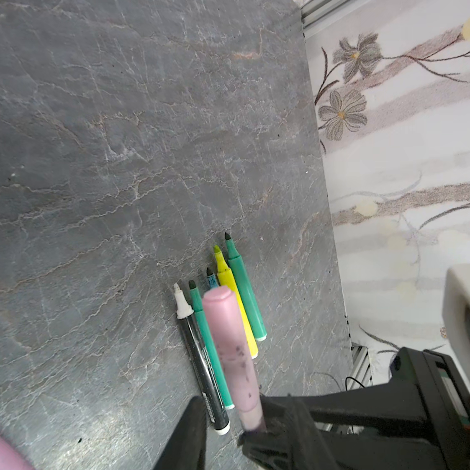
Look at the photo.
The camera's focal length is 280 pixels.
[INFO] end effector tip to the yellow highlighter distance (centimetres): 19
